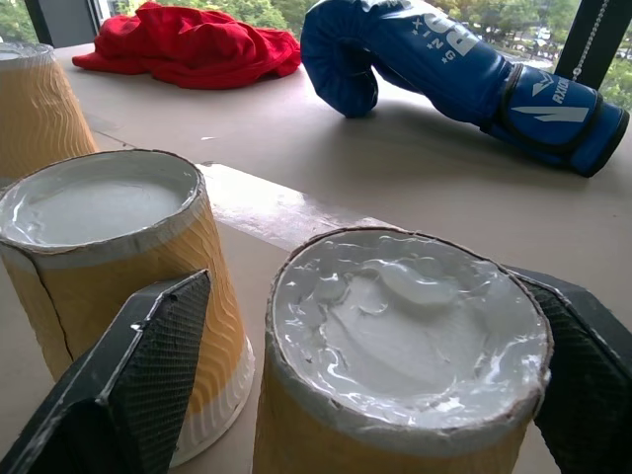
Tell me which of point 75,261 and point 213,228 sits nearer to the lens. Point 75,261.
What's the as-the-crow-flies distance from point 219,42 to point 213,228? 0.41 m.
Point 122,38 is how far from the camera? 0.48 m.
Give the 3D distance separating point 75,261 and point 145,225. 0.02 m.
